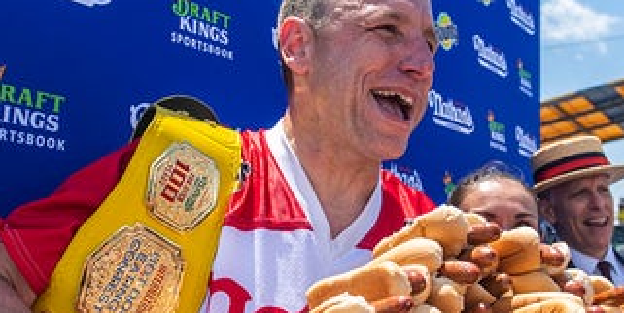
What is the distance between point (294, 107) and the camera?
2.03 m

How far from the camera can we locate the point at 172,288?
180 cm

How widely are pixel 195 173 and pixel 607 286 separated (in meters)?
0.80

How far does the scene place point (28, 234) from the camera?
5.39ft

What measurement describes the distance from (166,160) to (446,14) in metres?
2.03

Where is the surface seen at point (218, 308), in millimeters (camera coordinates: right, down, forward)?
(-181, 296, 1834)

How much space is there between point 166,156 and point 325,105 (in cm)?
35

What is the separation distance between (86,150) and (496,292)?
1.03m

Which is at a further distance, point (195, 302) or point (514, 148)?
point (514, 148)

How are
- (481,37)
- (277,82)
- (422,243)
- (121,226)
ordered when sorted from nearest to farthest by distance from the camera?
(422,243) < (121,226) < (277,82) < (481,37)

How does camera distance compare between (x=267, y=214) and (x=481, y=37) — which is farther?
(x=481, y=37)

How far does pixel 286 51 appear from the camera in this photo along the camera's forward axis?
203 centimetres

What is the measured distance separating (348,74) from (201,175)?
1.19 feet

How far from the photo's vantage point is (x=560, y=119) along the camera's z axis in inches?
819

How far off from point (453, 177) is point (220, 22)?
1545 mm

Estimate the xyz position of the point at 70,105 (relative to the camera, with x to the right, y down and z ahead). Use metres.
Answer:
(-0.51, -0.11, 2.04)

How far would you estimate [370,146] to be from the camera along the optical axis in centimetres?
190

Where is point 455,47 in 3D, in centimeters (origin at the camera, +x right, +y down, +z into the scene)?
(58, -44, 368)

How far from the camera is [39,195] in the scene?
197 cm

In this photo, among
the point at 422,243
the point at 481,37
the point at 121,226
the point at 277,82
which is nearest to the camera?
the point at 422,243

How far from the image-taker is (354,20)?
1.91 m

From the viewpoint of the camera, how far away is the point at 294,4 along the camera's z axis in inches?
81.1

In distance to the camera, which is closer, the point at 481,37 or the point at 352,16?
the point at 352,16
